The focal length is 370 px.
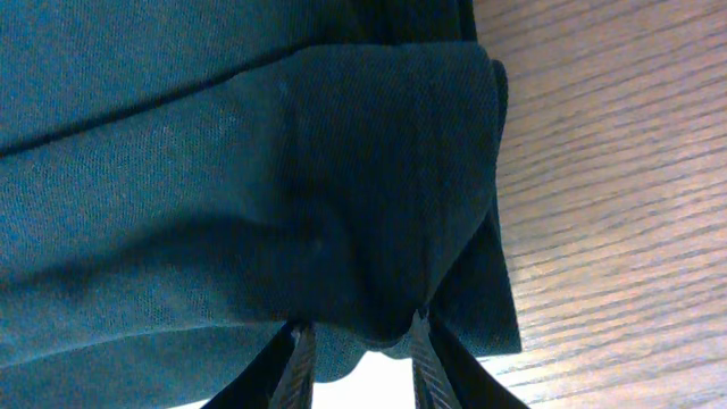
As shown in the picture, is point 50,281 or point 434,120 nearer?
point 434,120

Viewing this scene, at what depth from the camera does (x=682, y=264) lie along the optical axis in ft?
0.390

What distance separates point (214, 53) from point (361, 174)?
2.19 inches

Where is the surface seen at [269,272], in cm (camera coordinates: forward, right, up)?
(10.0, -2.4, -1.9)

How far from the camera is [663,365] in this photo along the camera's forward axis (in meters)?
0.128

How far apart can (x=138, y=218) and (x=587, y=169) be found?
5.41 inches

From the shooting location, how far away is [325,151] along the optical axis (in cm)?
9.1

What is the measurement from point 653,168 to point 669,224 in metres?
0.020

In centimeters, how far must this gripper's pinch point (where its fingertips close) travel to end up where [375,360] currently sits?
4.4

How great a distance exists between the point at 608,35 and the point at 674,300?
3.51 inches

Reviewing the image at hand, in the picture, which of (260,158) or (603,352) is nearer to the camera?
(260,158)

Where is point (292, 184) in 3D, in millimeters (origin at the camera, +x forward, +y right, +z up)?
(95, -17, 5)

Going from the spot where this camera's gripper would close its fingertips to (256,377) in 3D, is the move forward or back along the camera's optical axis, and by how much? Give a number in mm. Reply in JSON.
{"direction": "back", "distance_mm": 34}

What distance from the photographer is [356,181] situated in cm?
9.2

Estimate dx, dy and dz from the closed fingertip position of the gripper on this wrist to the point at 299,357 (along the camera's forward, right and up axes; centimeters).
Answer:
(-2.1, -1.2, 0.4)

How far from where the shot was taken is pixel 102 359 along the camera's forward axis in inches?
5.10

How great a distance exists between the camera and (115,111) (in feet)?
0.360

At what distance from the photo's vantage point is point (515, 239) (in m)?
0.119

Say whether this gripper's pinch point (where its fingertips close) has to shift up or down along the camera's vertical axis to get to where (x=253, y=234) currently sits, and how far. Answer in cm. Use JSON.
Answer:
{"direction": "up", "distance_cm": 2.6}

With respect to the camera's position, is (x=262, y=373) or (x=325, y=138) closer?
(x=262, y=373)

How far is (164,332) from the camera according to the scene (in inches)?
4.44

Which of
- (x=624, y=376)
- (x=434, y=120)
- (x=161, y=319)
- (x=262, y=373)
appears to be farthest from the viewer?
(x=624, y=376)

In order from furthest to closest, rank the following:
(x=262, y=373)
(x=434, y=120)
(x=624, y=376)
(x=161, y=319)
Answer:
(x=624, y=376) → (x=161, y=319) → (x=434, y=120) → (x=262, y=373)

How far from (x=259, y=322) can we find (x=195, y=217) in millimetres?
35

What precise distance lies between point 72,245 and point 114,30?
0.219ft

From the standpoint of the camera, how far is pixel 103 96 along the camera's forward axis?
4.29 inches

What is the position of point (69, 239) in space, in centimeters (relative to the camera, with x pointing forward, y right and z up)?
(11.4, -9.0, -1.1)
